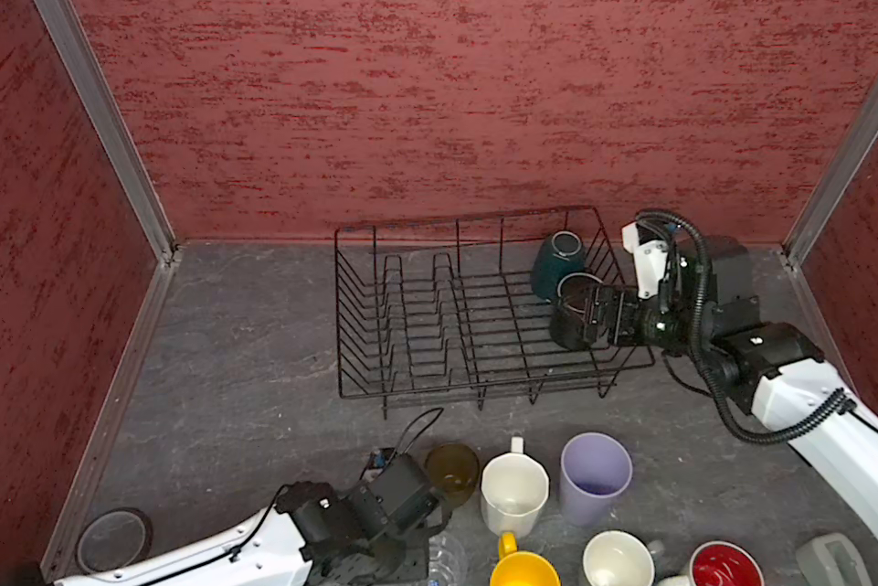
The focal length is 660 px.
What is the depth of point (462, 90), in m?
1.018
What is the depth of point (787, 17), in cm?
93.7
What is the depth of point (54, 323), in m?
0.917
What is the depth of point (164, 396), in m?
1.036
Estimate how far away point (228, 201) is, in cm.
120.1
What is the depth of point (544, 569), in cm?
77.1
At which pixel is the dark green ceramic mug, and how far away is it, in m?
(564, 254), 1.050 m
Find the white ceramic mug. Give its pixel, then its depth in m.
(513, 484), 0.877 m
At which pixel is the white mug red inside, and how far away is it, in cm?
(723, 583), 83.6 cm
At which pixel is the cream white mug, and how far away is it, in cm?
(617, 568), 84.3 cm
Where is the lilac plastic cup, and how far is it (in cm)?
(595, 467), 85.1 cm
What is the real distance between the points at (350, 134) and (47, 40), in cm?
43.8
